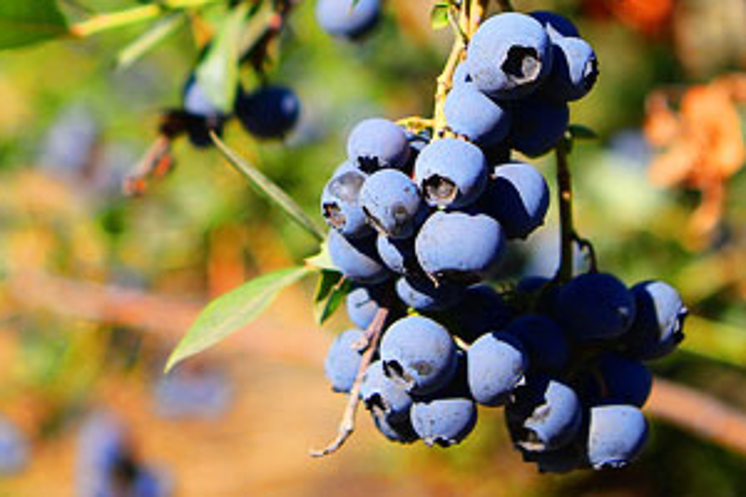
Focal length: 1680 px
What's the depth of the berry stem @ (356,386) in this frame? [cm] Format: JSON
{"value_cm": 29.5}
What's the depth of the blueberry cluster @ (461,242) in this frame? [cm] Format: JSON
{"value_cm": 27.7}
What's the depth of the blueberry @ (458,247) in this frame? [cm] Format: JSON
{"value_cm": 27.7}
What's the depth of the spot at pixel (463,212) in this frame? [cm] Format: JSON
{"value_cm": 28.3}
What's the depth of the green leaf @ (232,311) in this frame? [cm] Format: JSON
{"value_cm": 31.0}
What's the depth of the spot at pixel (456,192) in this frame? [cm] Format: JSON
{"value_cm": 27.8}
